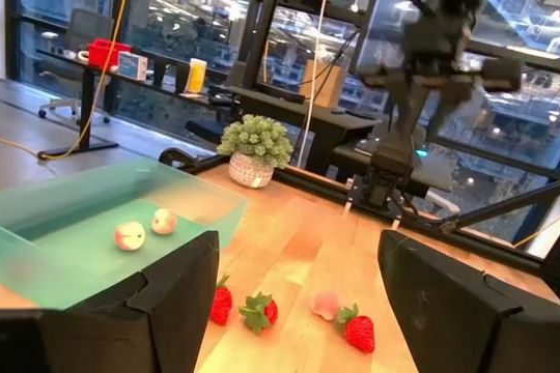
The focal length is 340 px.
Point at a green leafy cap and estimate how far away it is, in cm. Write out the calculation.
Pixel: (257, 321)
Edges: (254, 330), (256, 295)
Size in pixels = √((256 − 254)² + (330 − 295)²) = 35 px
Physical size ≈ 3.3 cm
Distance from the camera = focal length × physical size ÷ size in pixels = 340 × 3.3 ÷ 35 = 32.1 cm
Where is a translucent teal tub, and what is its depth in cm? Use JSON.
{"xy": [38, 226], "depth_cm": 37.3}
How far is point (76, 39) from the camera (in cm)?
349.9
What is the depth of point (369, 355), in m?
0.341
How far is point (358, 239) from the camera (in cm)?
60.3
